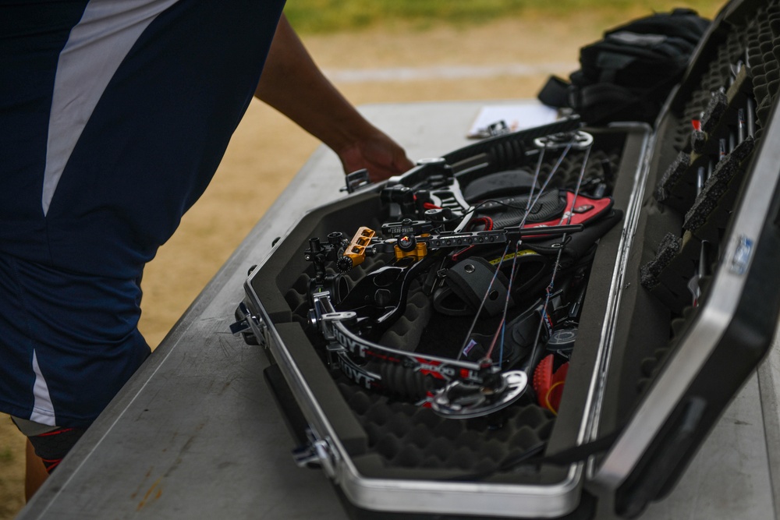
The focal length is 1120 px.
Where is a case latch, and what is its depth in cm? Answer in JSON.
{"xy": [317, 454], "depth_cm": 145.9}
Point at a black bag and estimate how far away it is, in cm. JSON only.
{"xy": [629, 69], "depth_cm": 236.9}
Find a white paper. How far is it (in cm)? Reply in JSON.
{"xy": [512, 118], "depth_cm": 262.1}
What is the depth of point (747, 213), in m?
1.378
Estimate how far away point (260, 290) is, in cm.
171.5
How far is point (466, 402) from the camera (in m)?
1.499
